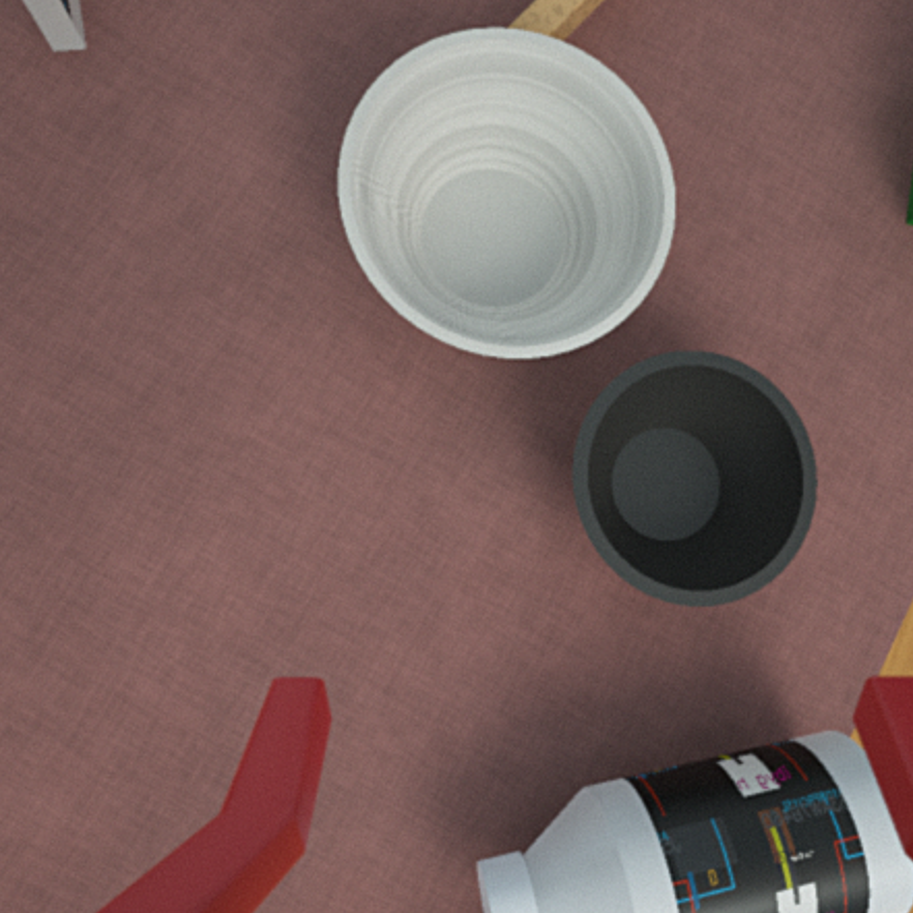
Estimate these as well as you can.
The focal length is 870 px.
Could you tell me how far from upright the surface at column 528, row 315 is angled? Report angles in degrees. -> 31 degrees
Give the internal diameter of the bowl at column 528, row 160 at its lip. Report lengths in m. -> 0.10 m
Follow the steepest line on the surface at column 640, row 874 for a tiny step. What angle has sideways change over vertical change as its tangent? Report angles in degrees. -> 66 degrees
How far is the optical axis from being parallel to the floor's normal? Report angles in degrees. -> 9 degrees
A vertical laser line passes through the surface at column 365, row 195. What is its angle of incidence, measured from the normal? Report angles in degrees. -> 61 degrees
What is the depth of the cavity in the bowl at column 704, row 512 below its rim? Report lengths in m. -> 0.03 m
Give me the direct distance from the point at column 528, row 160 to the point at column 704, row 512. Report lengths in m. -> 0.14 m
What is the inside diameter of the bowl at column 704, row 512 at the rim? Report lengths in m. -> 0.07 m
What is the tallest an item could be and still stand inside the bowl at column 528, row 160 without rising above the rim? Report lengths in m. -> 0.04 m
